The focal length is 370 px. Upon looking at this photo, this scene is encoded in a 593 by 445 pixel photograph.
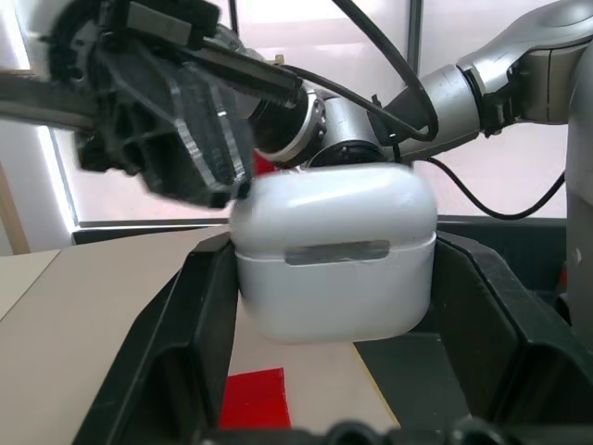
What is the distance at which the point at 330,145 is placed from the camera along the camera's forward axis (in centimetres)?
27.5

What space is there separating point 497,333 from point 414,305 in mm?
27

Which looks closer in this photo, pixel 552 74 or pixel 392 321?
pixel 392 321

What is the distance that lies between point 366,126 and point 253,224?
221 mm

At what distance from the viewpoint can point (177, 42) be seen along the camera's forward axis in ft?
0.350

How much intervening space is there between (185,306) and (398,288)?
0.050 m

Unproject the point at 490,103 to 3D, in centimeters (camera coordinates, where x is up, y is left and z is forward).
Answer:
(9.2, -14.7, 27.7)

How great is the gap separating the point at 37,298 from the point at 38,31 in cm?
51.5

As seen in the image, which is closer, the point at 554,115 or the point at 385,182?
the point at 385,182

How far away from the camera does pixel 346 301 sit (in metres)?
0.089

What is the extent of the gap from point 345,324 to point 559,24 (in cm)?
28.8

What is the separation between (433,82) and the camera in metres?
0.292

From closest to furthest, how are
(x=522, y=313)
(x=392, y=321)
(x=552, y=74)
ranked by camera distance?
(x=522, y=313), (x=392, y=321), (x=552, y=74)

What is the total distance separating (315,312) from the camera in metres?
0.089

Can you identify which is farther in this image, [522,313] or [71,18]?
[71,18]

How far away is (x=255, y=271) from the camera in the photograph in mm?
86

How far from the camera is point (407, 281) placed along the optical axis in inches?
3.45

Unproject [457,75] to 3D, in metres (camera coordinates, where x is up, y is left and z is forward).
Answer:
(0.116, -0.124, 0.284)

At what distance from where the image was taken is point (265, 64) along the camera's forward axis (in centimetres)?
13.5

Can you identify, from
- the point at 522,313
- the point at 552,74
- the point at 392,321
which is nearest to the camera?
the point at 522,313

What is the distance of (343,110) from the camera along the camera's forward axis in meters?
0.280

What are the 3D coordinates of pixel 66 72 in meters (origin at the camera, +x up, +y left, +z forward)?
(0.049, 0.076, 0.118)

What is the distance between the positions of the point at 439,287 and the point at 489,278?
0.78 inches
